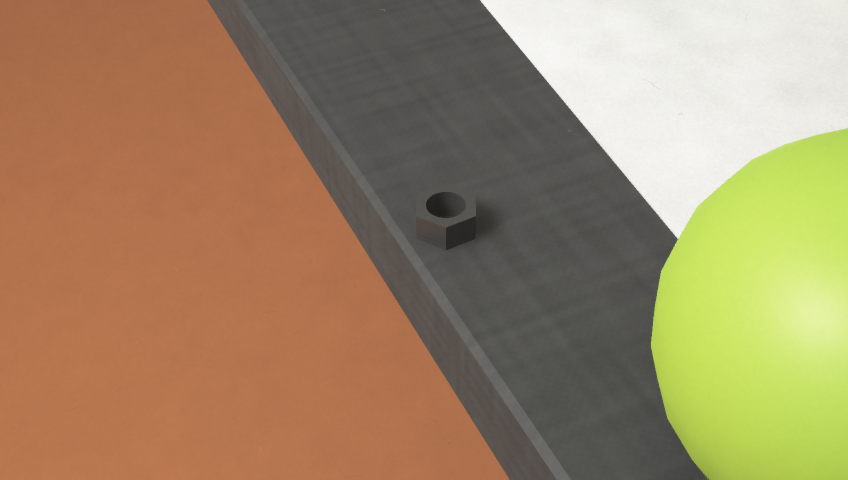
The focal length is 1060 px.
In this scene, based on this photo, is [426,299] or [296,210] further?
[296,210]

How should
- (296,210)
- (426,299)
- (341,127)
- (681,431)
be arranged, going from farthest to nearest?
(296,210) → (341,127) → (426,299) → (681,431)

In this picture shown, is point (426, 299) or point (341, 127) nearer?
point (426, 299)

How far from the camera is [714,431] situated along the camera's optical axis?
18.8cm

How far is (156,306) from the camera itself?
1.48 metres

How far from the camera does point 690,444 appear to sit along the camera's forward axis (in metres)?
0.20

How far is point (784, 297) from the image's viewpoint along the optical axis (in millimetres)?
175

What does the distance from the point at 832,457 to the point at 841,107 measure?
18.4cm

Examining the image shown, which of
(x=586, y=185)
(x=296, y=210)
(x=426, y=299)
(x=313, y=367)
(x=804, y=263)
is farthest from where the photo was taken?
(x=296, y=210)

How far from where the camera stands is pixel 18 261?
155.1cm

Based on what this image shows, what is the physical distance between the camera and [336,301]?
4.845ft

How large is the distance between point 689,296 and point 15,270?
1490mm

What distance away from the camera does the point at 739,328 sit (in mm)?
180

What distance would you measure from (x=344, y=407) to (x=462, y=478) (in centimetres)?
18.2

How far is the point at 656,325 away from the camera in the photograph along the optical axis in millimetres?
206

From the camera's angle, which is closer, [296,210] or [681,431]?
[681,431]

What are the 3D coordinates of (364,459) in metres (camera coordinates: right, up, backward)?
(-0.072, -0.265, -1.278)

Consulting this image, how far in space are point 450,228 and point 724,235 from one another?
101mm

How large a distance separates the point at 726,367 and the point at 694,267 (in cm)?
2.1

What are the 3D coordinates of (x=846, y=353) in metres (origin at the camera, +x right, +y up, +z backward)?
(0.067, -0.018, -0.168)

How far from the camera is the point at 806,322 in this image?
0.17 meters

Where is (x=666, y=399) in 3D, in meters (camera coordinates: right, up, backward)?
(0.047, -0.031, -0.204)
